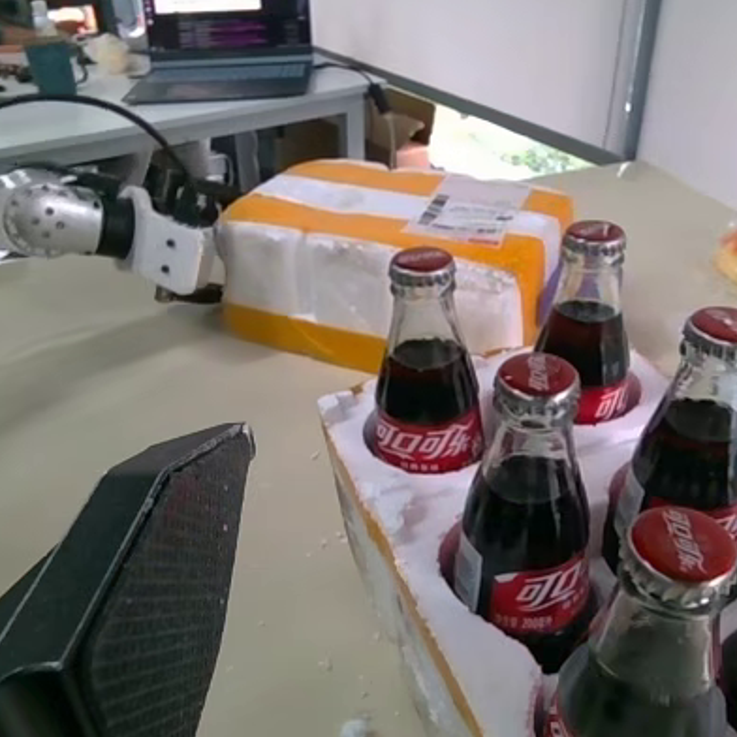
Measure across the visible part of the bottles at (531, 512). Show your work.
Real span ≈ 4.5 cm
Edge pixels: (463, 512), (589, 512)
Apparent span = 589 − 463 = 126 px
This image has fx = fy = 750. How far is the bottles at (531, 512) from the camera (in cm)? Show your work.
Distance = focal length × real span ÷ apparent span = 750 × 4.5 ÷ 126 = 26.8 cm
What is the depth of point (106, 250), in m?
0.550
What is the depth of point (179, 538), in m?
0.076
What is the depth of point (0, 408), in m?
0.552
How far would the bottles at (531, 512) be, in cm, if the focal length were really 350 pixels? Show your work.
Distance = focal length × real span ÷ apparent span = 350 × 4.5 ÷ 126 = 12.5 cm
